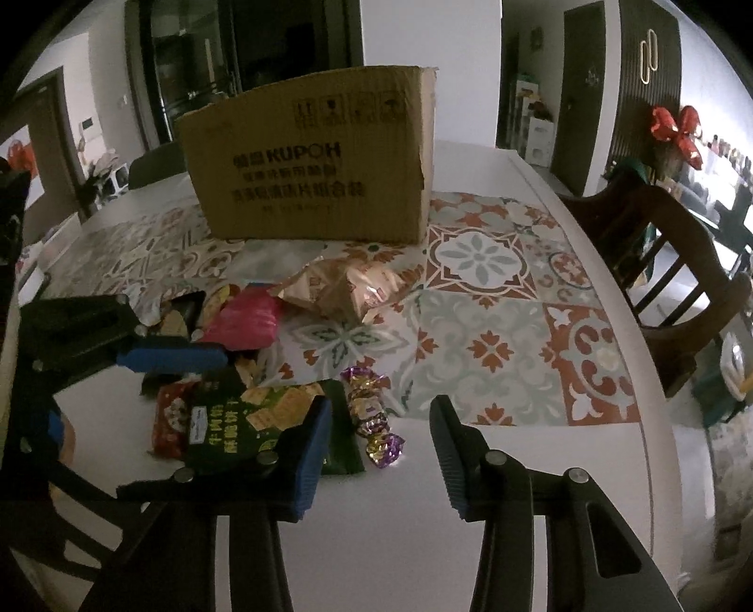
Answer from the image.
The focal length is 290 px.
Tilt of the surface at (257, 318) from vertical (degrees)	78
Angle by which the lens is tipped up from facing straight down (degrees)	45
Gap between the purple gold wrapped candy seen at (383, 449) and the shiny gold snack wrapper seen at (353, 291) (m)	0.06
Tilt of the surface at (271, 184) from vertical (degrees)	3
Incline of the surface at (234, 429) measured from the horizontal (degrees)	12
